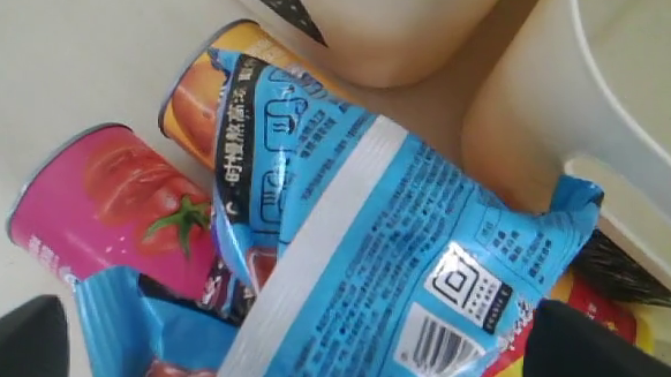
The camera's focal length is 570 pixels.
Estimate how much forward motion is left before the fingertips come level with the yellow-orange can @ <187, 119>.
Answer: 11.9 centimetres forward.
Which way must you shift to be aligned with the yellow-orange can @ <187, 119>: left or right?
Answer: Left.
